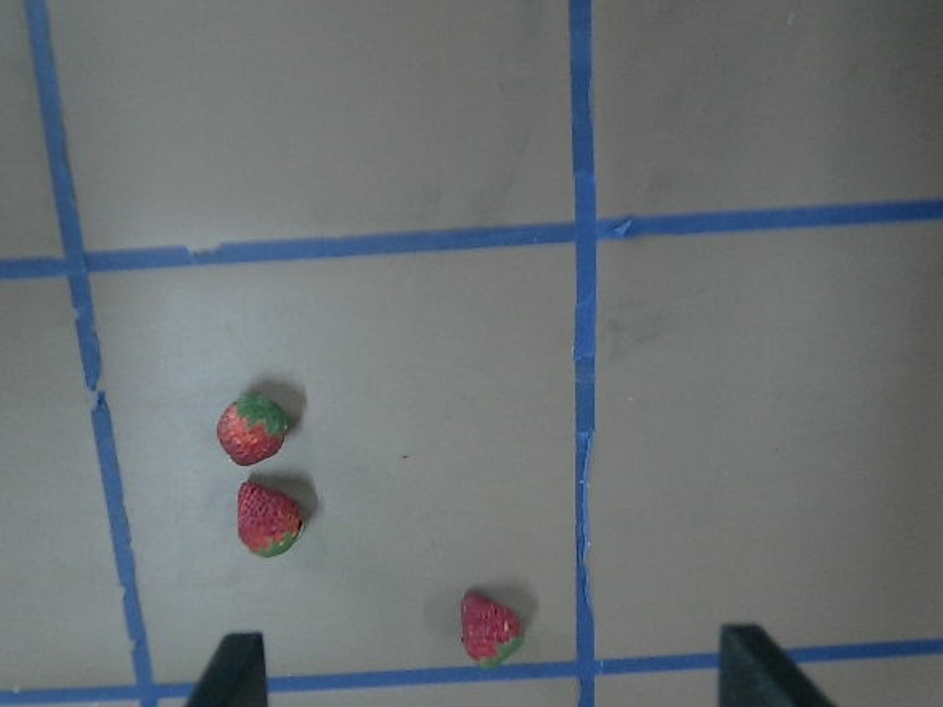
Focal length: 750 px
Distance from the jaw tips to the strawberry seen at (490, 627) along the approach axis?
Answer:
roughly 21.0 centimetres
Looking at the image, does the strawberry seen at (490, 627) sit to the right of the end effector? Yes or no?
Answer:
yes
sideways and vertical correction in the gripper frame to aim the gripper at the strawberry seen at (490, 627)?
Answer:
right: 1.6 centimetres / down: 9.1 centimetres
